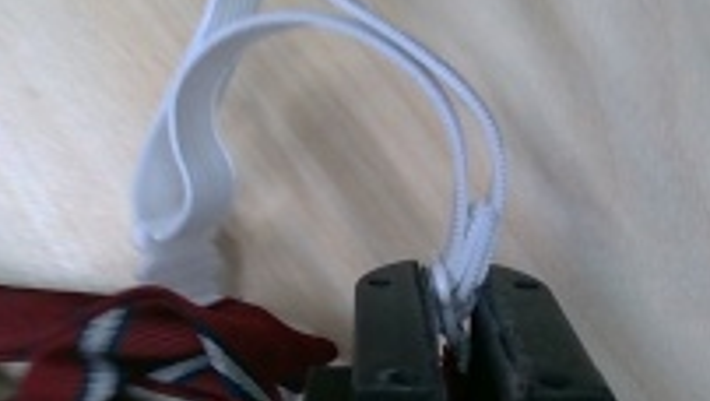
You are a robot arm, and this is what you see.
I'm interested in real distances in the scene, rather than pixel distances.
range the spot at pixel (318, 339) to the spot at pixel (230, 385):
0.02 meters
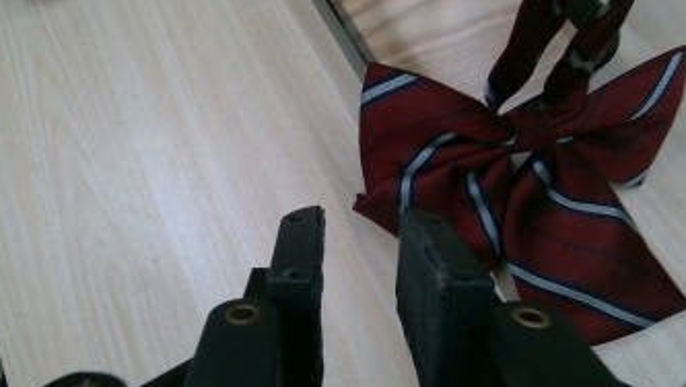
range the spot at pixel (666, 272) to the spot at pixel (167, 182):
0.23 meters
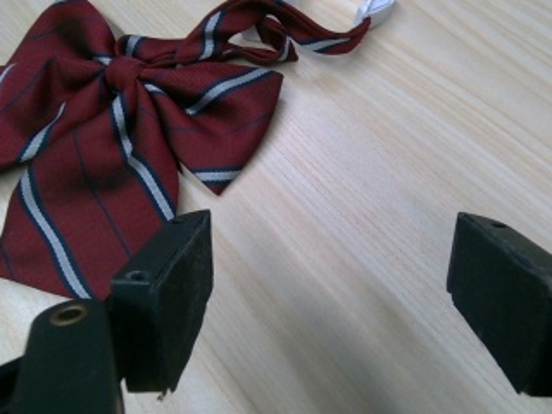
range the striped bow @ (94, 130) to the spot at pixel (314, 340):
0.12 meters
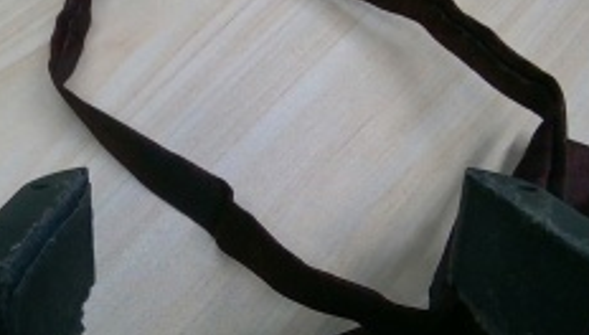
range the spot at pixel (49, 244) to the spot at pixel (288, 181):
0.09 meters
